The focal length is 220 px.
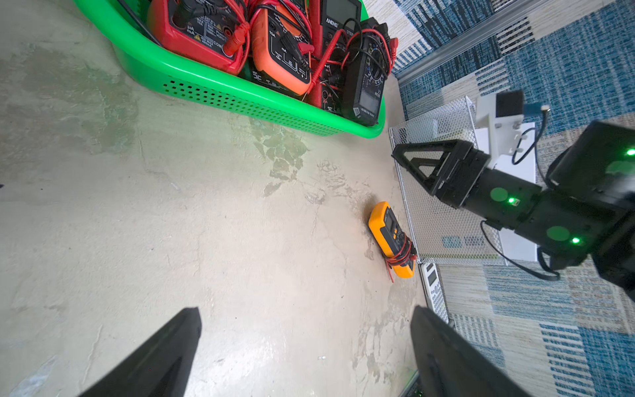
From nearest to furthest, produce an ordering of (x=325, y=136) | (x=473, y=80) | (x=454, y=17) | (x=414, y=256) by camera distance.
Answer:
(x=325, y=136) → (x=414, y=256) → (x=454, y=17) → (x=473, y=80)

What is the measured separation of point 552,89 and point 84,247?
0.848m

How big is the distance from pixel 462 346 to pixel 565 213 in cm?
26.6

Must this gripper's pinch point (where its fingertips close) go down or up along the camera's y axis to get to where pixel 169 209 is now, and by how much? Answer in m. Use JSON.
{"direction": "up", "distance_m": 0.035}

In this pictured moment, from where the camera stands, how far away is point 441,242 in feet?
1.716

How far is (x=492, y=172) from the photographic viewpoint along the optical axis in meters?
0.268

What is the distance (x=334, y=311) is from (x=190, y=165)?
277 millimetres

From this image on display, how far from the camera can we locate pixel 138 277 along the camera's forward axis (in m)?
0.194

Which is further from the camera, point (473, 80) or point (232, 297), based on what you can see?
point (473, 80)

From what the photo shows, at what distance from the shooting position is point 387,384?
1.287 ft

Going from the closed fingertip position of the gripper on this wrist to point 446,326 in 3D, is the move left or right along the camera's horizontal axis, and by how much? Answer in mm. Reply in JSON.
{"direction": "right", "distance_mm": 50}

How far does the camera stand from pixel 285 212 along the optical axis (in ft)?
1.027

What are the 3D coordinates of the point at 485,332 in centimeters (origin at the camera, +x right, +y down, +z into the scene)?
(48.7, 35.8, 60.4)

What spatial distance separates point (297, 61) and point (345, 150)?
0.689 feet

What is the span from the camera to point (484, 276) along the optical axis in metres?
0.604

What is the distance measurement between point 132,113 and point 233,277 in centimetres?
18.4

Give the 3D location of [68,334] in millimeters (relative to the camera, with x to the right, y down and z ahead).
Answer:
(-174, 97, 161)

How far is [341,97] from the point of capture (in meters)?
0.320

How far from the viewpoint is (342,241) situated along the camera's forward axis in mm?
383

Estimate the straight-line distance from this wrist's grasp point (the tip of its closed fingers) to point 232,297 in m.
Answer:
0.179

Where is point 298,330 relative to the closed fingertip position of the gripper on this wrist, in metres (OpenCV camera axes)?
(-0.011, 0.120, 0.197)

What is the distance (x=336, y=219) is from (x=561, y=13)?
675 millimetres

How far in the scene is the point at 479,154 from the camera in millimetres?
256

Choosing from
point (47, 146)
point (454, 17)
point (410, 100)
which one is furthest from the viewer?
point (410, 100)

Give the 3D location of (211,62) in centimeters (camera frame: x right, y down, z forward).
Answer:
(-8.3, -10.7, 19.3)

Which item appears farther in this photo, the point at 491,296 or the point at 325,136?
the point at 491,296

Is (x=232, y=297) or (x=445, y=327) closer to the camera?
(x=445, y=327)
